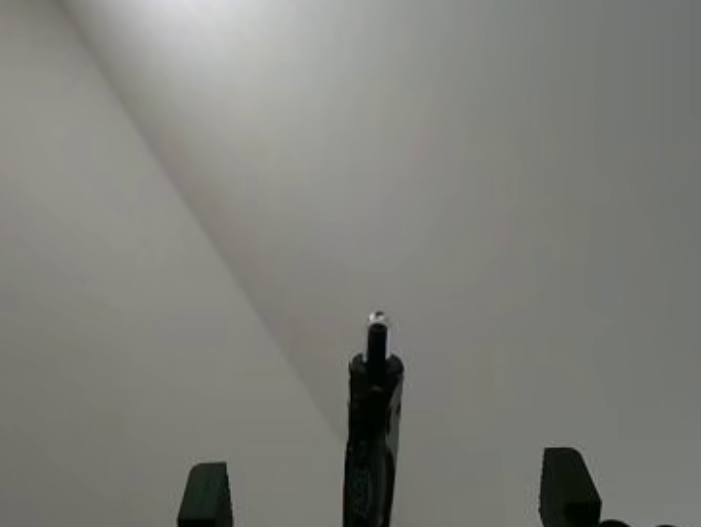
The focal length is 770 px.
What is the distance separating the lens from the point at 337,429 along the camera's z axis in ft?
3.379

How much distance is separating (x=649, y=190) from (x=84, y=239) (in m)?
0.731

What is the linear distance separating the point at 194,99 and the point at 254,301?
11.49 inches

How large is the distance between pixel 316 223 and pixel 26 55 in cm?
52.2

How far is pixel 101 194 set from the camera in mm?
1035

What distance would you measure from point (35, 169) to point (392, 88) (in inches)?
21.97

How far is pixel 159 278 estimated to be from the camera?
3.353 ft

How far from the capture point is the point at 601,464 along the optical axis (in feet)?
2.186

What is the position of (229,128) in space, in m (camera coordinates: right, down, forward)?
(-0.147, -0.164, 0.931)

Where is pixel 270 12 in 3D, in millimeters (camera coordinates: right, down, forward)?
(-82, -258, 780)

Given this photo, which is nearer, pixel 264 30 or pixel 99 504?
pixel 264 30

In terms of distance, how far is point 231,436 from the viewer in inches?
38.28

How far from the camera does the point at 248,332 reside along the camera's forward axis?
41.03 inches

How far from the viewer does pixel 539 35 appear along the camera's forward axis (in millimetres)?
544

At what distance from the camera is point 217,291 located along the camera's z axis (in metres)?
1.048

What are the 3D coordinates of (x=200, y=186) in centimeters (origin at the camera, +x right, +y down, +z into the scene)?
(-20.8, -10.7, 106.3)

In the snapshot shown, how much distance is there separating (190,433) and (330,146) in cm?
41.2

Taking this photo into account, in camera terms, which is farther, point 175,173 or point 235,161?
point 175,173

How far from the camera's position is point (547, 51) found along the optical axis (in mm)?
543

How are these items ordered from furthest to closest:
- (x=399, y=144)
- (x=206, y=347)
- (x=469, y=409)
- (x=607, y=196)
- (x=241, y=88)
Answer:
(x=206, y=347), (x=241, y=88), (x=469, y=409), (x=399, y=144), (x=607, y=196)

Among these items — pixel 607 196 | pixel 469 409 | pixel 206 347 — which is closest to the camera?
pixel 607 196

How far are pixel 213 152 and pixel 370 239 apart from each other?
29.8 cm

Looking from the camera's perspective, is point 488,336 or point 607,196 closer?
point 607,196
